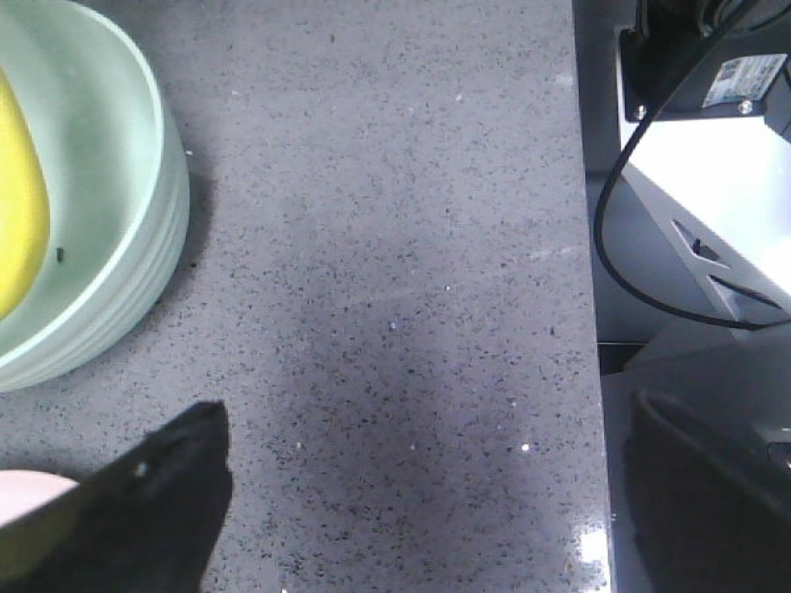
### Euclidean distance, fingertips → the bowl located at x=110, y=152? Measure in centimetres. Number only.
31.4

